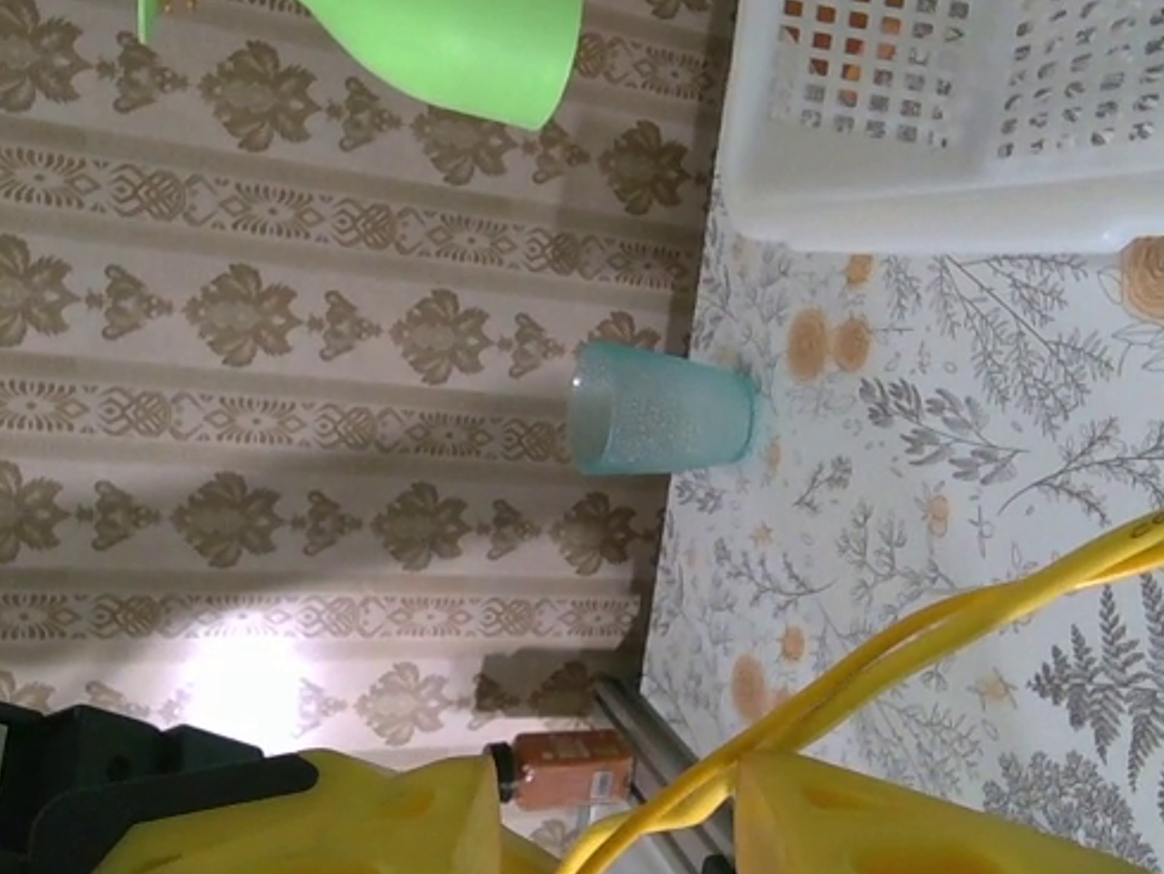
Sweeping your eyes left to right across the picture, which one do you see second, the green goblet at (410, 13) or the blue cup at (658, 408)?
(A) the green goblet (B) the blue cup
Answer: B
If a waterline drawn on the image rose steadily from its bottom edge, which of the green goblet at (410, 13) or the blue cup at (658, 408) would it reach last?
(A) the blue cup (B) the green goblet
Answer: B
To push the green goblet at (410, 13) away from the blue cup at (658, 408), which side of the green goblet at (410, 13) does my hand go on, right or left, from the camera's view?
(A) right (B) left
Answer: A
Sliding the camera sideways to centre the white basket at (1029, 51), which way should it move, left or right?
(A) left (B) right
Answer: B
